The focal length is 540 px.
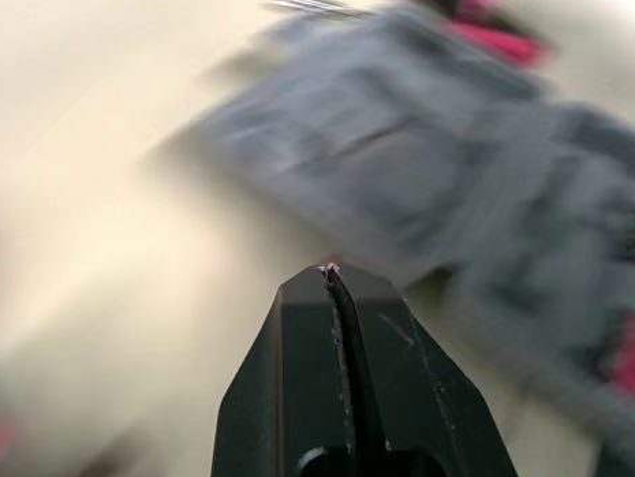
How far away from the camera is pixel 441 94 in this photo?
308mm

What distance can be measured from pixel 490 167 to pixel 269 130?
10.8 centimetres

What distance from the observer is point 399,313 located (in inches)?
2.92

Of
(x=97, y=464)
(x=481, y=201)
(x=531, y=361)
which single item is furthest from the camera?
(x=481, y=201)

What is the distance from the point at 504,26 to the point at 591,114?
12.0 cm

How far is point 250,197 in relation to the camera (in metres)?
0.217

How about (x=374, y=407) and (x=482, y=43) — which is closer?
(x=374, y=407)

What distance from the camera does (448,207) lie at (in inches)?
9.43

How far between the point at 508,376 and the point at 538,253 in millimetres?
66

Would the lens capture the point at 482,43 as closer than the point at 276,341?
No

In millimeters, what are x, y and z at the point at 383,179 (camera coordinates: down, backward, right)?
(-26, -247, 29)

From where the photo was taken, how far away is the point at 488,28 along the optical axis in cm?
39.1

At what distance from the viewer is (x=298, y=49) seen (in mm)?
295

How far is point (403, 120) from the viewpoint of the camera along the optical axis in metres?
0.282

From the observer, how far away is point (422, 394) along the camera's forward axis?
0.064m

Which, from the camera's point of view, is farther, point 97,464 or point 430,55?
point 430,55

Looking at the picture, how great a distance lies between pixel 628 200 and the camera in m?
0.284

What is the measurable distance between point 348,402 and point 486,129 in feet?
0.823

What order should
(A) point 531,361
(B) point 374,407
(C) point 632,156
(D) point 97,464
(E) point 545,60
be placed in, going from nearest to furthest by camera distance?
1. (B) point 374,407
2. (D) point 97,464
3. (A) point 531,361
4. (C) point 632,156
5. (E) point 545,60

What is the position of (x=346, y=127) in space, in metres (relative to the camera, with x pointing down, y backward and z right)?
(-0.054, -0.265, 0.014)

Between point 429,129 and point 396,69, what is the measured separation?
2.10 inches

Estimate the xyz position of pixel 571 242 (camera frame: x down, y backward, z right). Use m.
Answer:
(0.002, -0.251, 0.114)

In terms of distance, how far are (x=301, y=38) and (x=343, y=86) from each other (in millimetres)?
44
